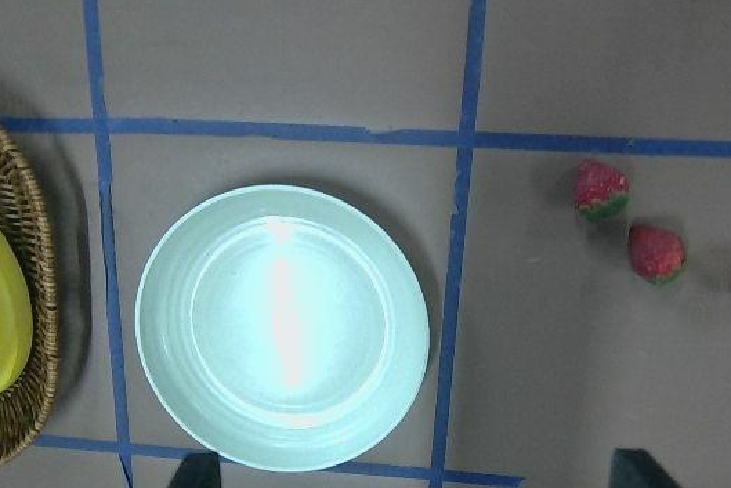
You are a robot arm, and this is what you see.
Q1. Which would take more wrapping paper to cover completely, the red strawberry at column 603, row 187 or the plate at column 283, row 332?
A1. The plate.

Q2. For a product photo, which of the red strawberry at column 603, row 187 or the plate at column 283, row 332 would fit in the smaller light tent?
A2. The red strawberry.

Q3. If this photo were printed across a two-page spread, which page would the red strawberry at column 603, row 187 be on, left or right?
A3. Right.

Q4. From the point of view of a person staring straight into this camera, is the red strawberry at column 603, row 187 toward their left or right?
A4. Left.

